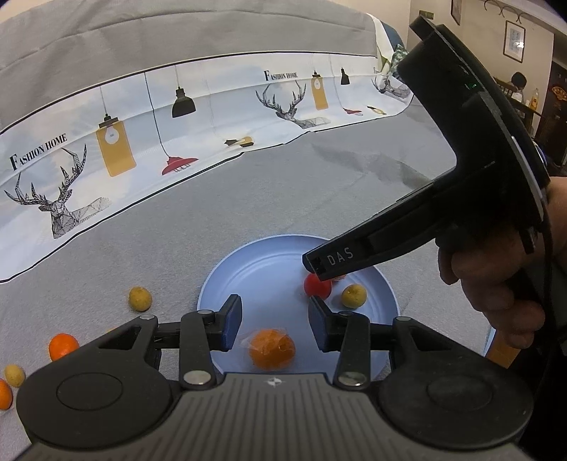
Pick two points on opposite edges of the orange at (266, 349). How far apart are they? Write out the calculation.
True size ≈ 3.9 cm
Edges: (248, 349), (295, 349)
Size in pixels = 295 - 248 = 47 px
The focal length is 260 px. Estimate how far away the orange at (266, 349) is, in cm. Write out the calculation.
Depth = focal length × true size / size in pixels = 260 × 3.9 / 47 = 21.6 cm
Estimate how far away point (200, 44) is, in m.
0.465
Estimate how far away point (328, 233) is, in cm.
36.7
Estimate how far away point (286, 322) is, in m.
0.260
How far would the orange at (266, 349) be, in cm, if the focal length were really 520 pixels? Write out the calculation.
Depth = focal length × true size / size in pixels = 520 × 3.9 / 47 = 43.1 cm
